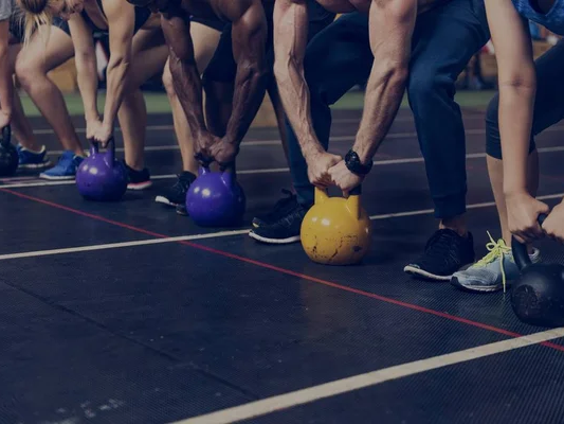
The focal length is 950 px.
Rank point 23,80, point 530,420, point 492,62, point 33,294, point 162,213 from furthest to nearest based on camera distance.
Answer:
point 492,62, point 23,80, point 162,213, point 33,294, point 530,420

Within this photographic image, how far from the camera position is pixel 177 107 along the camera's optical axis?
464 cm

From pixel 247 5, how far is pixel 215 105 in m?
0.63

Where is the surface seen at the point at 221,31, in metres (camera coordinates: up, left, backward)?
(0.86, 0.29, -4.53)

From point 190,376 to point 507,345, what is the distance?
32.6 inches

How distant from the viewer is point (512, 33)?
2.42 m

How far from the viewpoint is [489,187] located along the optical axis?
520 centimetres

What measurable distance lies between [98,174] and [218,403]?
262 centimetres

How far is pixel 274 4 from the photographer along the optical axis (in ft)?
12.1

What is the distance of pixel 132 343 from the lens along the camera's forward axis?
2.44 meters

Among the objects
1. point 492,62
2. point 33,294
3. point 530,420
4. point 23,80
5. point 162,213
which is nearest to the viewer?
point 530,420

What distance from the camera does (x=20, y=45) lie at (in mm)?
5965

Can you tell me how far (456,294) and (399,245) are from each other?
0.74 metres

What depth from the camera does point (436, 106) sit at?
304 centimetres

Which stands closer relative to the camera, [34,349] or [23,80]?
[34,349]

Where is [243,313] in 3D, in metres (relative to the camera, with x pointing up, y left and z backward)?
(-0.29, 0.11, -2.72)

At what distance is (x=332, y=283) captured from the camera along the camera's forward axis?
10.1 feet

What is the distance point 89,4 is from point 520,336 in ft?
9.82

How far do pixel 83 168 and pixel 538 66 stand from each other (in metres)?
2.40

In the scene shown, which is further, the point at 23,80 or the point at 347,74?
the point at 23,80

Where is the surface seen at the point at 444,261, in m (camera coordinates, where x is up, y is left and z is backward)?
(-0.16, -0.54, -3.12)

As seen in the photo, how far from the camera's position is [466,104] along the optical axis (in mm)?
11353

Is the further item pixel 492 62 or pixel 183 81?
pixel 492 62
